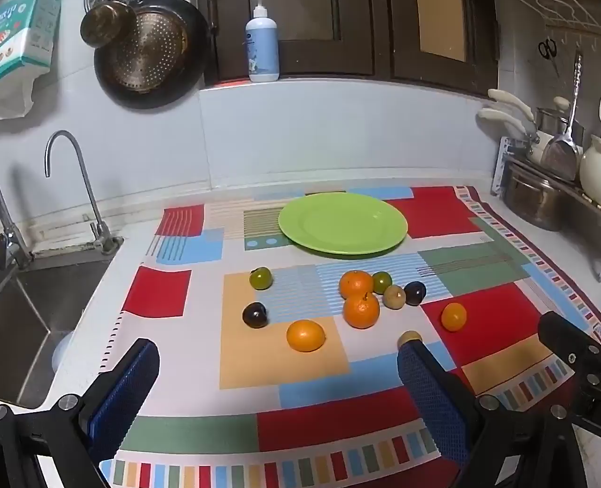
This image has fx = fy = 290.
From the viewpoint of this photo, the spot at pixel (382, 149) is 57.4 cm away.
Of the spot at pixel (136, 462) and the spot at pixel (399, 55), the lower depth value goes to the spot at pixel (136, 462).
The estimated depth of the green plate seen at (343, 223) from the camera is 49.4 cm.
